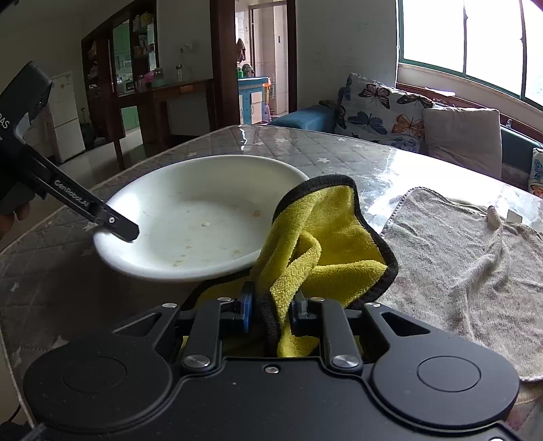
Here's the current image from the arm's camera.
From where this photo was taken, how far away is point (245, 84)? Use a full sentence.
Looking through the camera, point (245, 84) is about 2.7 metres away.

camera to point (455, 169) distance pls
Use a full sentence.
Seen from the camera, point (455, 169) lies at a depth of 0.4 metres.

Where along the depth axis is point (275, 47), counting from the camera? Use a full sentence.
The camera sees point (275, 47) at a depth of 3.3 metres.

